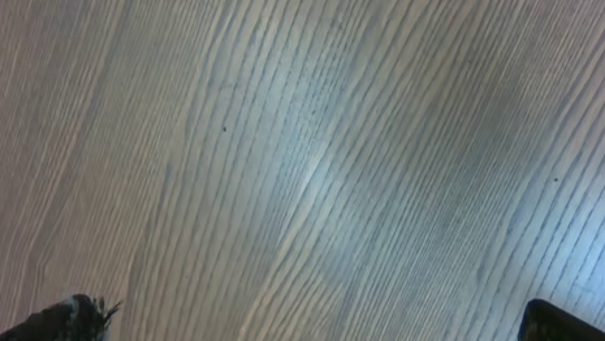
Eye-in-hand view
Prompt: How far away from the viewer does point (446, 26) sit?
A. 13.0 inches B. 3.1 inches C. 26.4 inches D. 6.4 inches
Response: A. 13.0 inches

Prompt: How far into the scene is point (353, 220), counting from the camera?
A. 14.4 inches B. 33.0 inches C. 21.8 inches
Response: A. 14.4 inches

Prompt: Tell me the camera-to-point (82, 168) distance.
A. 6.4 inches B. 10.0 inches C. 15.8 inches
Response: C. 15.8 inches

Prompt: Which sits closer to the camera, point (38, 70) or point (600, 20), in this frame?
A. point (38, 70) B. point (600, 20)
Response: B. point (600, 20)

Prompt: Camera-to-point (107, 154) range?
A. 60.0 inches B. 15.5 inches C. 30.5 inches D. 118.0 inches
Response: B. 15.5 inches

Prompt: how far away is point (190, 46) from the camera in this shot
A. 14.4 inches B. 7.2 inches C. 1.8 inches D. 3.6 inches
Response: A. 14.4 inches

